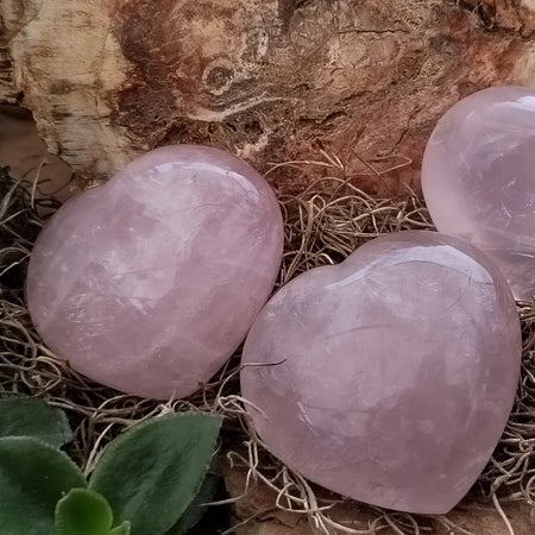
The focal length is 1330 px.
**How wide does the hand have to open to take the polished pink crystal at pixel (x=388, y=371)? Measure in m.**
0.057

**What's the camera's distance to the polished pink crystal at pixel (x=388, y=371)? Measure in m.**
0.263

